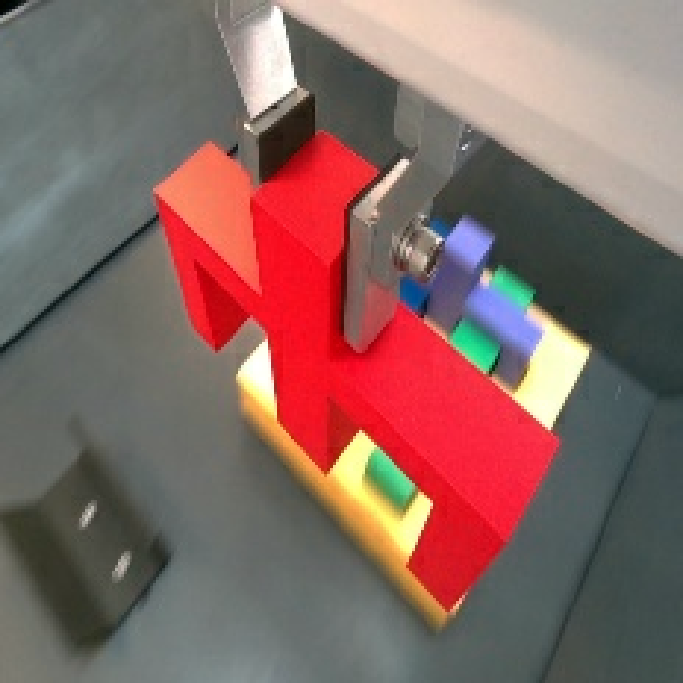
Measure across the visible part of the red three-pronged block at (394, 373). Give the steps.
Actual span: about 16.1 cm
Endpoints: (200, 154), (520, 515)
Apparent span = sqrt((520 - 200)^2 + (515 - 154)^2) = 482 px
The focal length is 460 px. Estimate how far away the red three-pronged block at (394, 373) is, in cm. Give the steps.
Distance = focal length * actual span / apparent span = 460 * 16.1 / 482 = 15.4 cm
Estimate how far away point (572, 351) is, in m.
0.419
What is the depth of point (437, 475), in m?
0.137
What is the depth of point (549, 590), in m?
0.385
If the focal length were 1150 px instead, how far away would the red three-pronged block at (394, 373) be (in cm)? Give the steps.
Distance = focal length * actual span / apparent span = 1150 * 16.1 / 482 = 38.4 cm
